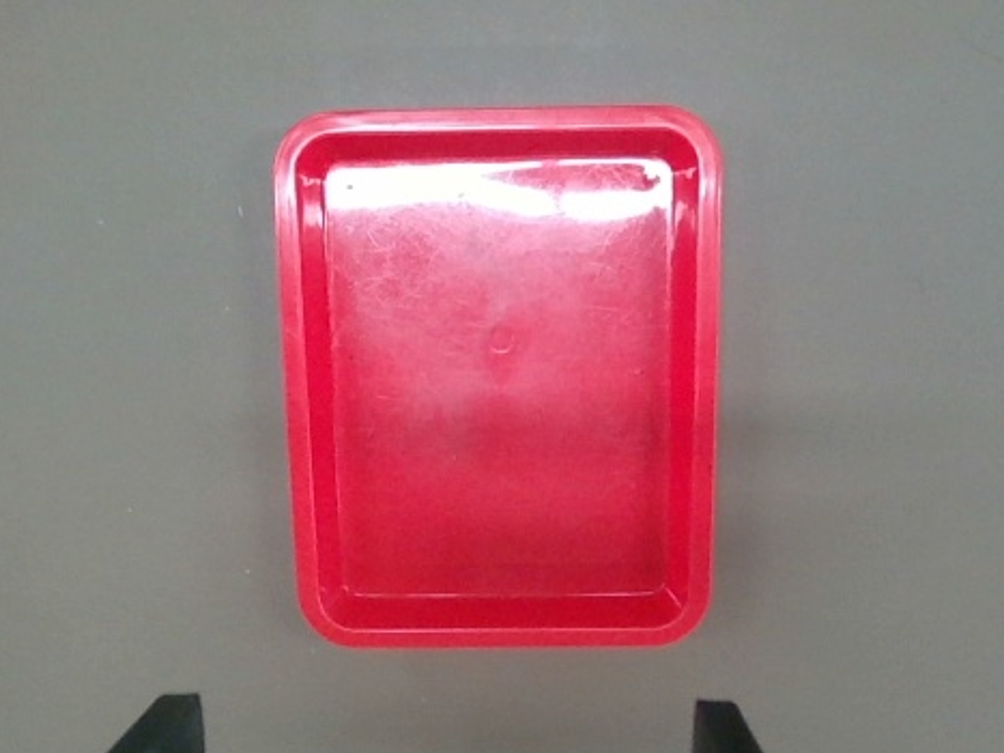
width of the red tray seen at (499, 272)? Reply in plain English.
The physical width of the red tray seen at (499, 272) comes out to 0.262 meters.

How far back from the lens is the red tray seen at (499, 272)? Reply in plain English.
The scene depth at the red tray seen at (499, 272) is 0.526 meters.

